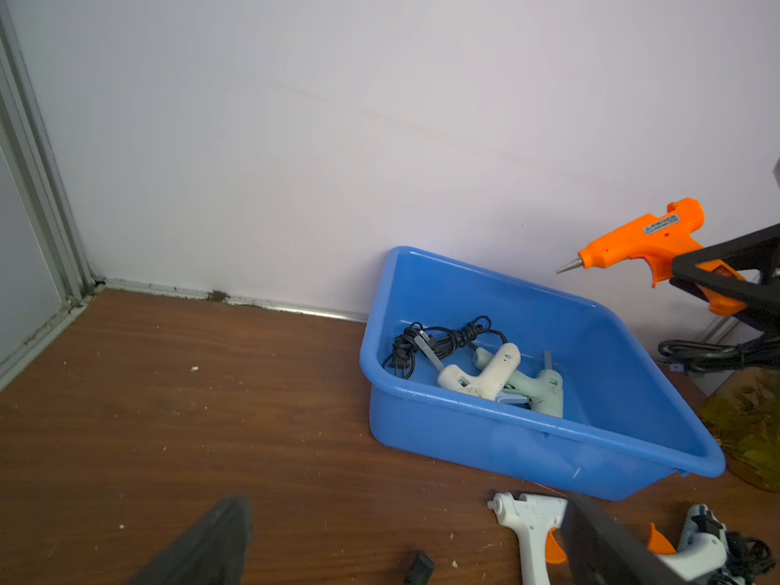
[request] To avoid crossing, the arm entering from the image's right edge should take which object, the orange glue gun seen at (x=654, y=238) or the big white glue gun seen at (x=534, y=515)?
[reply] The orange glue gun
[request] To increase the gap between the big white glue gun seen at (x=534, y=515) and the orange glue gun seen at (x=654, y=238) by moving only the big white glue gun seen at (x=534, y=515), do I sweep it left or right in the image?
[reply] Left
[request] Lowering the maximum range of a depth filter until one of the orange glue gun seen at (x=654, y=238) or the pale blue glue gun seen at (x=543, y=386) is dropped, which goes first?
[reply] The pale blue glue gun
